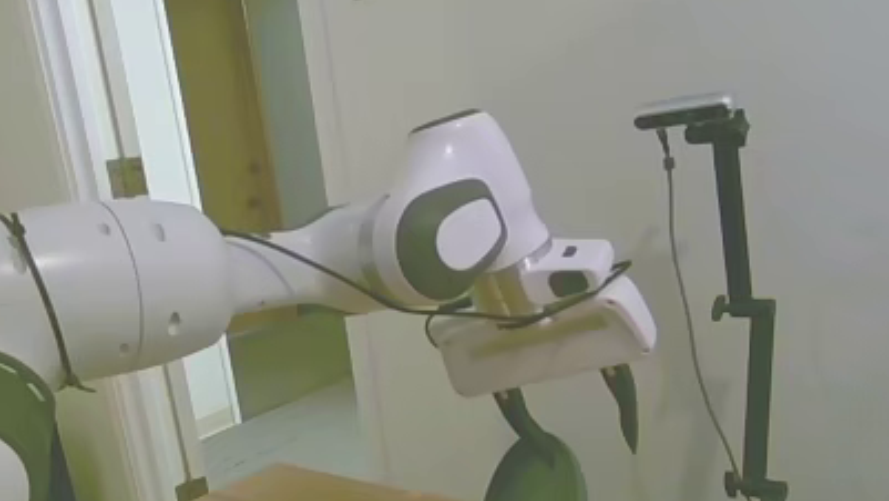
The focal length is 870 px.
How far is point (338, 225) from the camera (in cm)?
72.1
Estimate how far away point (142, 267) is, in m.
0.503
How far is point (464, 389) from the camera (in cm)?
84.1
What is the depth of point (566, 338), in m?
0.772
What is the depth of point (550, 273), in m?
0.729
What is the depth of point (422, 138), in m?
0.702
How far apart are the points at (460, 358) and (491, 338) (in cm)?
3.9
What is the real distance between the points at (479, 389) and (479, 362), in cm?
3.0
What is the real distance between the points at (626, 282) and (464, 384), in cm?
18.5
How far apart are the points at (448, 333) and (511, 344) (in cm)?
5.9
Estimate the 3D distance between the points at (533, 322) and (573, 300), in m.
0.042
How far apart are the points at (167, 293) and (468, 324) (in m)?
0.352
